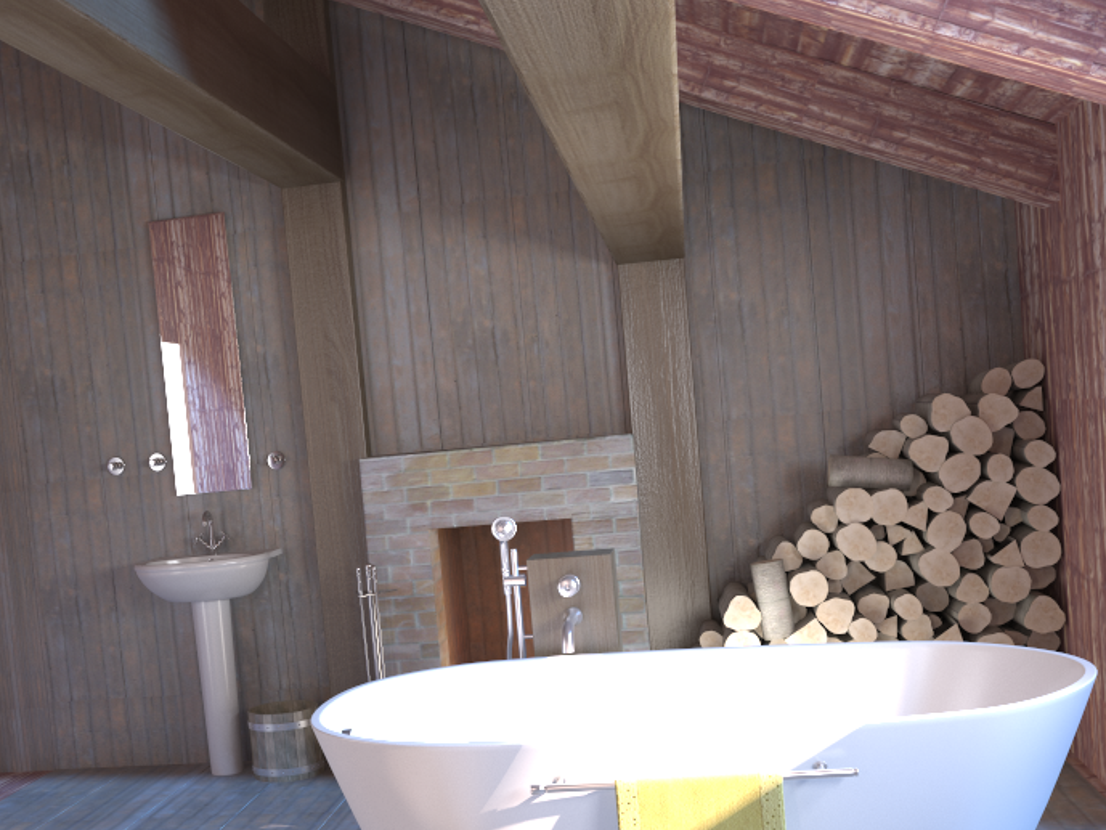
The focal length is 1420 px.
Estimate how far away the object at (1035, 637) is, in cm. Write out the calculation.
Edges: (1006, 629), (1060, 642)
Real size ≈ 21.2 cm
Size in the image = √((1060 − 1006)² + (642 − 629)²) = 56 px
Depth = focal length × real size ÷ size in the image = 1420 × 21.2 ÷ 56 = 537.6 cm
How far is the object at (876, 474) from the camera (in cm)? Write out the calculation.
Edges: (827, 469), (914, 476)
Real size ≈ 32.8 cm
Size in the image = √((914 − 827)² + (476 − 469)²) = 87 px
Depth = focal length × real size ÷ size in the image = 1420 × 32.8 ÷ 87 = 535.4 cm
